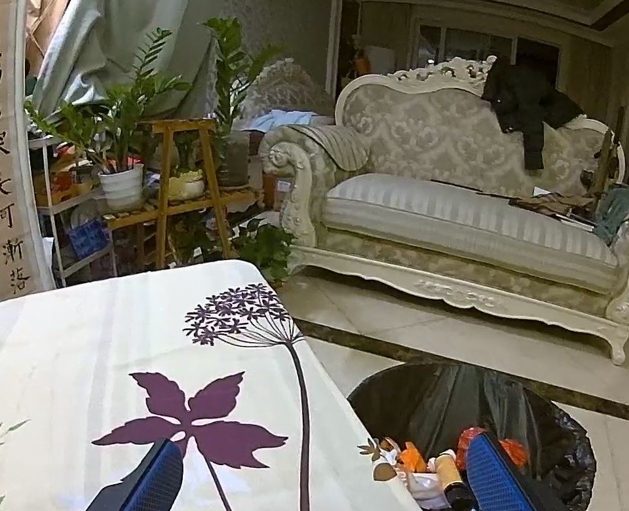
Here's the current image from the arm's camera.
pixel (574,137) camera range ... 69.6 inches
camera proximity pixel (344,500) vs the counter near (24,394) ... pixel (344,500)
Euclidean distance pixel (259,390) to the counter near (24,394) ... 8.3 inches
depth reading for pixel (605,75) ... 157.0 inches
pixel (259,390) distance to camera ... 11.6 inches
